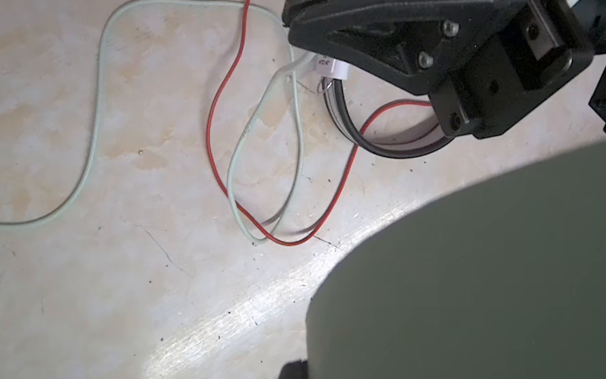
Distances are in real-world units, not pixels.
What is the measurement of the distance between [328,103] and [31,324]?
29.6 cm

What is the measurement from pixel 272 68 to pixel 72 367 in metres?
0.287

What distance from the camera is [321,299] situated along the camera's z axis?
0.088 meters

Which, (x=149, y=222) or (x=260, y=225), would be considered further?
(x=260, y=225)

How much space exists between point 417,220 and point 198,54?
14.09 inches

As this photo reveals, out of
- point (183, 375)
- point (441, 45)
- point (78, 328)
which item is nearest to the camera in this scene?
point (441, 45)

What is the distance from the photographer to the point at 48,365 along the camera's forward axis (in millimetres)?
390

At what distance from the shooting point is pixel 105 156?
0.383m

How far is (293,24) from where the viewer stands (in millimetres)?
169

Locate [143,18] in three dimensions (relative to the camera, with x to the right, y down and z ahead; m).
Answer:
(-0.136, -0.138, 0.378)

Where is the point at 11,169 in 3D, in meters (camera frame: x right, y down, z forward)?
(-0.228, -0.017, 0.365)

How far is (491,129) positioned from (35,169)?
1.120 ft

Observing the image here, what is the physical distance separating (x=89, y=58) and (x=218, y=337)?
25.1 cm

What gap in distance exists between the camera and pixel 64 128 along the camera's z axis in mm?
372

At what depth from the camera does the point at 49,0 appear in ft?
1.172

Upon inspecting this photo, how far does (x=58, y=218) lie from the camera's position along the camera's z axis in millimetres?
379

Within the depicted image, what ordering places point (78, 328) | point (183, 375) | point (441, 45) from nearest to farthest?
point (441, 45) < point (78, 328) < point (183, 375)

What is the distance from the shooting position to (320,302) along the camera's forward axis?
0.292ft

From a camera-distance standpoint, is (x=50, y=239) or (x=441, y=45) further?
(x=50, y=239)

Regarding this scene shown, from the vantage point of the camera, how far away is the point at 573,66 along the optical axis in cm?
16.1

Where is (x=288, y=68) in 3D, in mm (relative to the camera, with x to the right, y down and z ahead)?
(-13, -107, 414)

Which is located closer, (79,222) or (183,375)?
(79,222)
